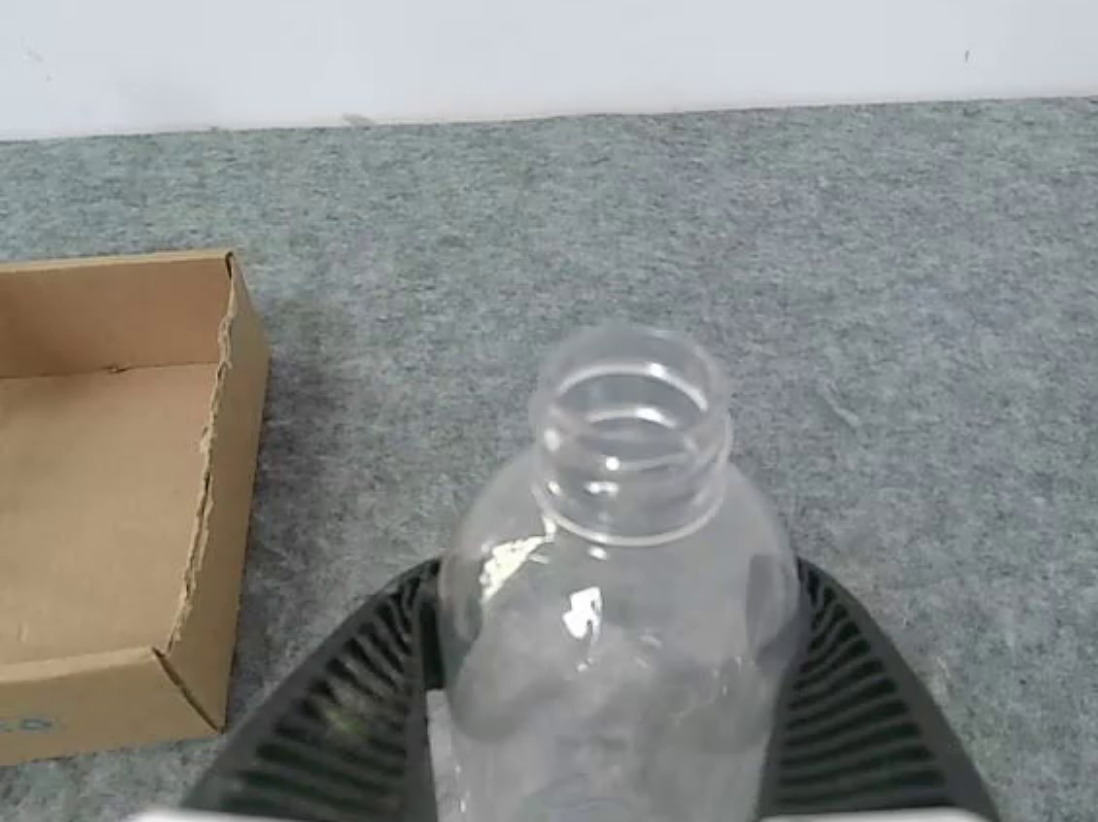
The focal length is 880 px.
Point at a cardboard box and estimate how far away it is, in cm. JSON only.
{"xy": [131, 354], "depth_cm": 31.7}
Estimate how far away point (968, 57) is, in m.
0.427
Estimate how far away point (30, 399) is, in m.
0.313
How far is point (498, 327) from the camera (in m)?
0.336
